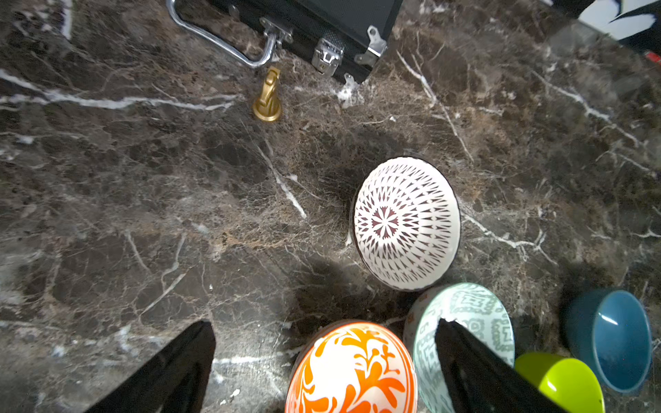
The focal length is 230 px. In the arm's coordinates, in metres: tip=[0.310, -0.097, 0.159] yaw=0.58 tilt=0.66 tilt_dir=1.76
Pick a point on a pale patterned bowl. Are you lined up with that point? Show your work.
Pale patterned bowl: at (407, 224)
Where the gripper would land if lowered vertically: (284, 273)
Gap right in the picture ≈ 0.122 m
Gap up in the picture ≈ 0.046 m
Picture right, in the arm's axes = (cos(yaw), sin(yaw)) = (cos(0.58), sin(0.58)) = (0.836, 0.548)
Picture up, in the arm's axes = (-sin(yaw), cos(yaw)) = (-0.548, 0.836)
Move = gap right × picture right + gap up × picture up = 0.122 × (0.836, 0.548) + 0.046 × (-0.548, 0.836) = (0.077, 0.105) m
New position = tip + move = (0.310, -0.097) + (0.077, 0.105) = (0.387, 0.008) m
Length of the move = √(0.077² + 0.105²) = 0.130 m
Lined up (within 0.02 m)? 0.130 ≥ 0.02, so no
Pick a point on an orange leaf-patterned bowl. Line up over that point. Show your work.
Orange leaf-patterned bowl: at (354, 374)
Where the gripper would land if lowered vertically: (284, 273)
Gap right in the picture ≈ 0.059 m
Gap up in the picture ≈ -0.079 m
Picture right, in the arm's axes = (cos(yaw), sin(yaw)) = (cos(0.58), sin(0.58)) = (0.836, 0.548)
Picture up, in the arm's axes = (-sin(yaw), cos(yaw)) = (-0.548, 0.836)
Move = gap right × picture right + gap up × picture up = 0.059 × (0.836, 0.548) + (-0.079) × (-0.548, 0.836) = (0.093, -0.034) m
New position = tip + move = (0.310, -0.097) + (0.093, -0.034) = (0.403, -0.131) m
Length of the move = √(0.093² + (-0.034)²) = 0.099 m
Lined up before the move (within 0.02 m)? 0.099 ≥ 0.02, so no
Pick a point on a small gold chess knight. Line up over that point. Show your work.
Small gold chess knight: at (267, 109)
Where the gripper would land if lowered vertically: (284, 273)
Gap right in the picture ≈ -0.021 m
Gap up in the picture ≈ 0.147 m
Picture right, in the arm's axes = (cos(yaw), sin(yaw)) = (cos(0.58), sin(0.58)) = (0.836, 0.548)
Picture up, in the arm's axes = (-sin(yaw), cos(yaw)) = (-0.548, 0.836)
Move = gap right × picture right + gap up × picture up = -0.021 × (0.836, 0.548) + 0.147 × (-0.548, 0.836) = (-0.098, 0.111) m
New position = tip + move = (0.310, -0.097) + (-0.098, 0.111) = (0.212, 0.014) m
Length of the move = √((-0.098)² + 0.111²) = 0.148 m
Lined up before the move (within 0.02 m)? 0.148 ≥ 0.02, so no
